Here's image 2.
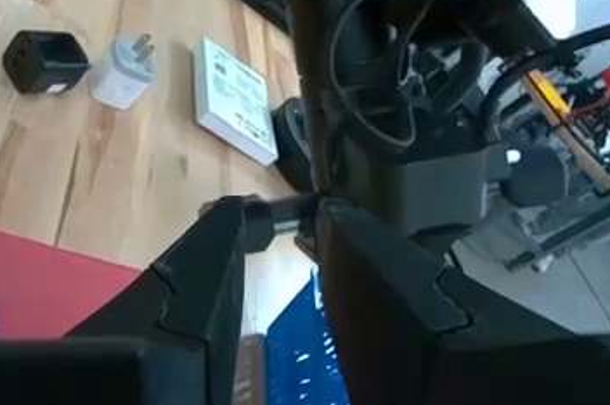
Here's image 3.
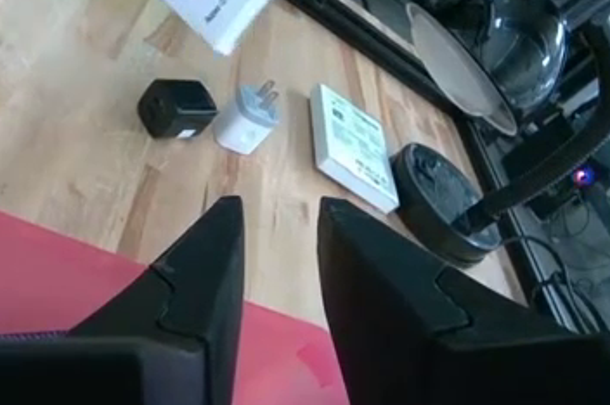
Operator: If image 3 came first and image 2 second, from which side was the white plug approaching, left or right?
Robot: right
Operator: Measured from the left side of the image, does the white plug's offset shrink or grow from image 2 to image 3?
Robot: grow
